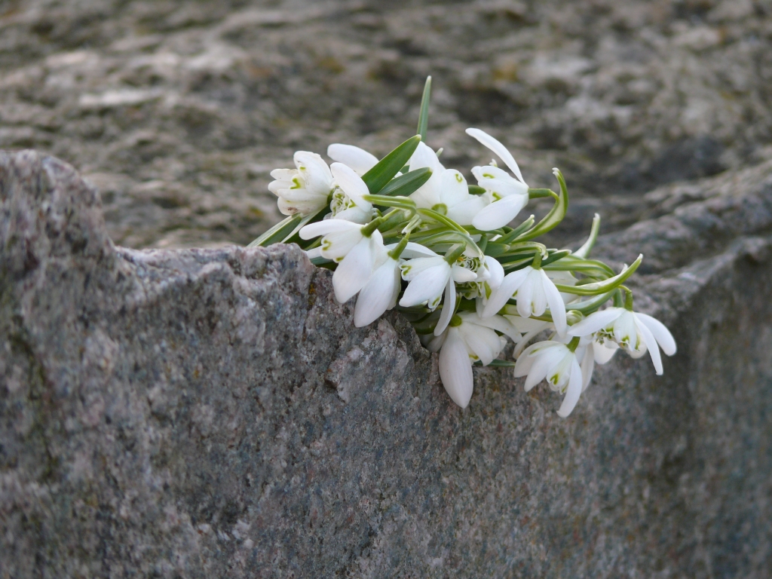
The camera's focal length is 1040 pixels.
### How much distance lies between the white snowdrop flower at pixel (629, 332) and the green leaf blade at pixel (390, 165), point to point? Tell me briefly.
Around 7.8 centimeters, point to point.

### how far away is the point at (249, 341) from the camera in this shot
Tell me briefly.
Roughly 25.1 centimeters from the viewpoint.

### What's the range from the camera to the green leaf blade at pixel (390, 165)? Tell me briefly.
27.7 centimeters or so.

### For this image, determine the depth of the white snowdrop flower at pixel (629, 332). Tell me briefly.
Estimated at 27.8 centimeters.

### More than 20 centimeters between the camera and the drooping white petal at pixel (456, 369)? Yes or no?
yes

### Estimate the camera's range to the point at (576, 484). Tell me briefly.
Looks like 32.8 centimeters.

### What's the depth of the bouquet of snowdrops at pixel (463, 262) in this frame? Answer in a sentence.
The bouquet of snowdrops at pixel (463, 262) sits about 27.1 centimeters away.

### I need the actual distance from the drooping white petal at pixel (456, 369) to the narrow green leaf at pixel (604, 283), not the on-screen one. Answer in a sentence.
I get 4.8 centimeters.

